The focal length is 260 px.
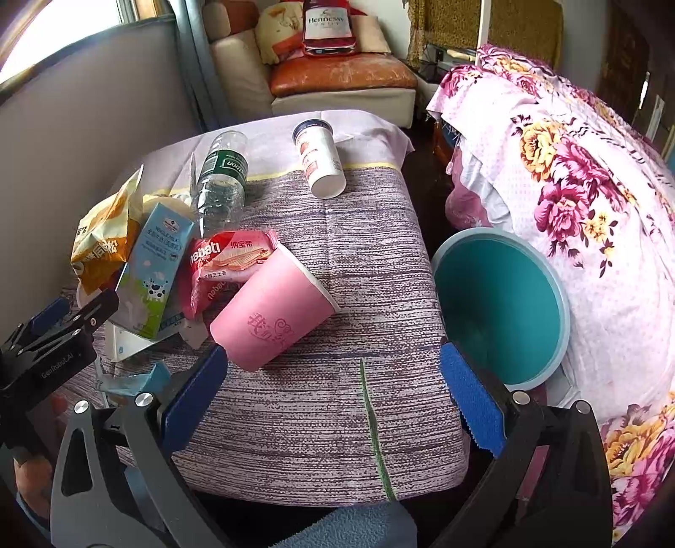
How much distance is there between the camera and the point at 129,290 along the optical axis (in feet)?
0.540

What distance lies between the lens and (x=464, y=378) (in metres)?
0.085

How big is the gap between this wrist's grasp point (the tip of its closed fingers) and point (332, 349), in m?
0.087

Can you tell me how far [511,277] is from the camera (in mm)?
357

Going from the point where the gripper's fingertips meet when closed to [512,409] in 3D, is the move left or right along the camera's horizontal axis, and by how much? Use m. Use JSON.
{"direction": "right", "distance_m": 0.054}

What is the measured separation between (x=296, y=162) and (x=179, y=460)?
38.9cm

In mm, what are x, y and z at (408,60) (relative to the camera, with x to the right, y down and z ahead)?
(457, -1292, 1138)

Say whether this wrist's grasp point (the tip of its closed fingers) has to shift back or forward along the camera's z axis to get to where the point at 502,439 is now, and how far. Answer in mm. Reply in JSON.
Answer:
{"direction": "back", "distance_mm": 78}

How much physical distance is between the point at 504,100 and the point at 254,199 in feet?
1.789

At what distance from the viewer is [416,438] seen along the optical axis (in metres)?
0.166

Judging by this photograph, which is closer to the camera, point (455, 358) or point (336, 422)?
point (455, 358)

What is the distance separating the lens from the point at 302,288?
17.1 cm

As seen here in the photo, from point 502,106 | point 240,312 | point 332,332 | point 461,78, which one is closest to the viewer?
point 240,312

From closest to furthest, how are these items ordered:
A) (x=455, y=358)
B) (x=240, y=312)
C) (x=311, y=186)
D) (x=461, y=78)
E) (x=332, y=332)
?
(x=455, y=358) < (x=240, y=312) < (x=332, y=332) < (x=311, y=186) < (x=461, y=78)

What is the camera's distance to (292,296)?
171 millimetres

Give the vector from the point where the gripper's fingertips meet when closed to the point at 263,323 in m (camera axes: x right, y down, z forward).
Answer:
(-0.049, -0.002, 0.040)

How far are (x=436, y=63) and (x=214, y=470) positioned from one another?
2.042 metres

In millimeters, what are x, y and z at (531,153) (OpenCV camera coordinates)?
(362, -216, 333)

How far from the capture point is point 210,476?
0.496 ft

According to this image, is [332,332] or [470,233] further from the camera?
[470,233]

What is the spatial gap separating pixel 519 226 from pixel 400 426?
423 mm

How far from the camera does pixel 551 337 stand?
26.3cm

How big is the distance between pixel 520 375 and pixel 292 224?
14.92 inches

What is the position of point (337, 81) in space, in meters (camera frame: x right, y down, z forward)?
(0.017, -0.782, 0.859)

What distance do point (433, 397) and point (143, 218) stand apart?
11.85 inches

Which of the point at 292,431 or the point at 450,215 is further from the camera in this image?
the point at 450,215

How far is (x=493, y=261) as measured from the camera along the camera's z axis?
0.359m
